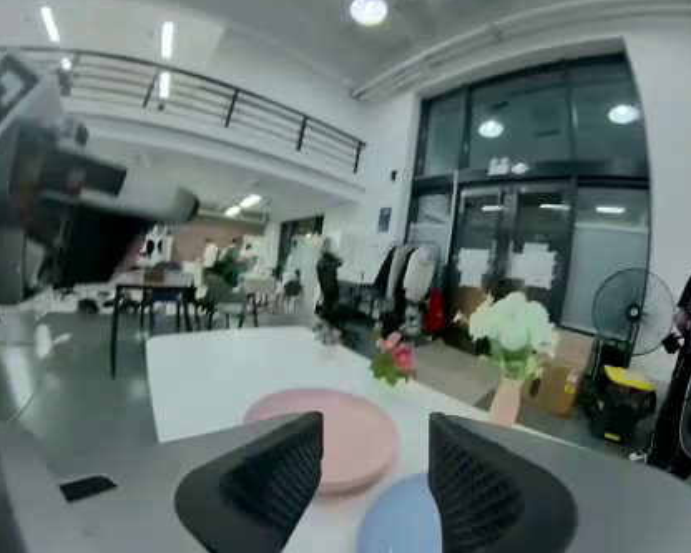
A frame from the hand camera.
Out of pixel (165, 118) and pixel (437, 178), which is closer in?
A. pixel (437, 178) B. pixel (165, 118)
B
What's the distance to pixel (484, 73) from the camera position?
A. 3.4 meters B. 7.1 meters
A
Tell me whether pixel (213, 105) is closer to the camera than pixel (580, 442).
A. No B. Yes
A
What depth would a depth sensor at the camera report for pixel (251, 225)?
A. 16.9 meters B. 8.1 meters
B
